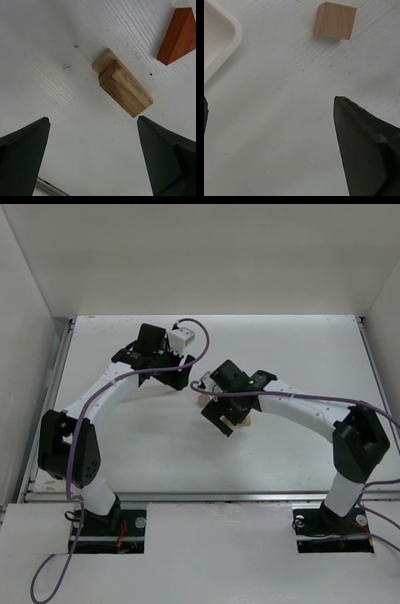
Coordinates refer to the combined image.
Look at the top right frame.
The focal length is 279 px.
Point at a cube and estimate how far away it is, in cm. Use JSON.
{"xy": [335, 21], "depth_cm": 24.9}
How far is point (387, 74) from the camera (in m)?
0.288
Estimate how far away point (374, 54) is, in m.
0.284
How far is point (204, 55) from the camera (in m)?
0.274
